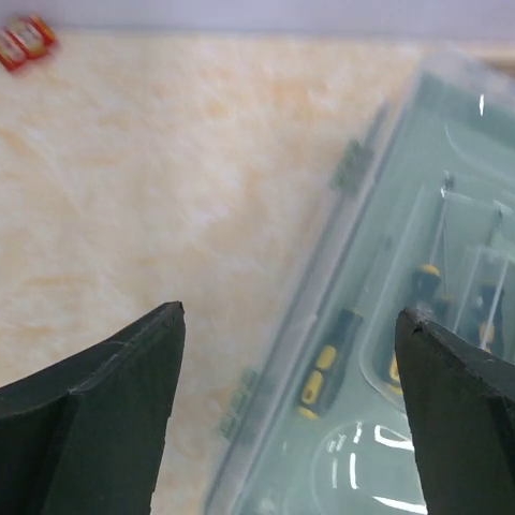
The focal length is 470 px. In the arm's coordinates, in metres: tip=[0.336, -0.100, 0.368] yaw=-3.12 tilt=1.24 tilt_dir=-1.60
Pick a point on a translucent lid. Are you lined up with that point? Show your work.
Translucent lid: pixel (472, 235)
Where the gripper would land, going straight down: (236, 399)
Offset right in the image ≈ 0.185 m
Offset up in the image ≈ 0.121 m
Image right, in the arm's axes = (cos(yaw), sin(yaw)) = (cos(-3.12), sin(-3.12)) = (-1.000, -0.022)
Image up, in the arm's axes = (-sin(yaw), cos(yaw)) = (0.022, -1.000)
Move = offset right · image right + offset up · image up = 0.185 · (-1.000, -0.022) + 0.121 · (0.022, -1.000) = (-0.182, -0.125) m
Goal = tip + move = (0.336, -0.100) + (-0.182, -0.125) = (0.154, -0.225) m
Distance to move = √((-0.182)² + (-0.125)²) = 0.221 m
Lined up (within 0.02 m)? 0.221 ≥ 0.02, so no
